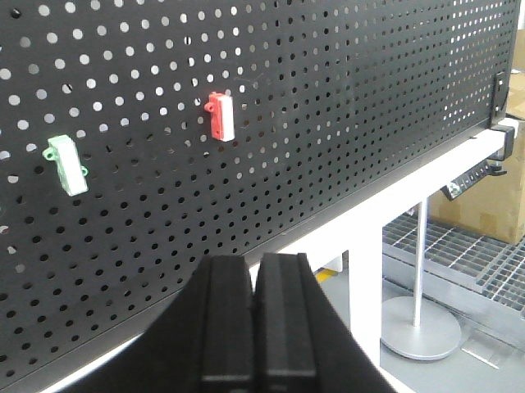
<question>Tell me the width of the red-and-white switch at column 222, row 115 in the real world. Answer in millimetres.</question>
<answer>19 millimetres.</answer>
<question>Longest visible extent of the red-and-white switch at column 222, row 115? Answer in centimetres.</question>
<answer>3.9 centimetres.</answer>
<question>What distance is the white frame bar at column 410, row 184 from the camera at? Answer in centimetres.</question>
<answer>56.3 centimetres.</answer>
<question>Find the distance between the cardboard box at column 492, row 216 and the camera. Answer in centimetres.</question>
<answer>140.0 centimetres.</answer>
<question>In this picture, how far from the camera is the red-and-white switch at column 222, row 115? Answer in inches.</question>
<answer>12.9 inches.</answer>
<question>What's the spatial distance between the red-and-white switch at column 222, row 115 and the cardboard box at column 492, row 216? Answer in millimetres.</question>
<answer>1379 millimetres.</answer>
